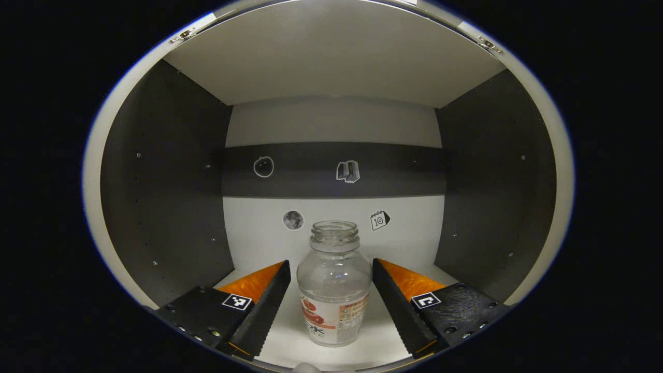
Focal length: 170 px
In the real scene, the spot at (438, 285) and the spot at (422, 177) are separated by 27 cm, point to point.
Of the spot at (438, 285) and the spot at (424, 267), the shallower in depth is the spot at (438, 285).
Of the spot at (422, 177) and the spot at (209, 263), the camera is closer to the spot at (209, 263).
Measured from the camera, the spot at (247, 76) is 19 cm away.
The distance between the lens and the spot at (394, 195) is 30 cm.
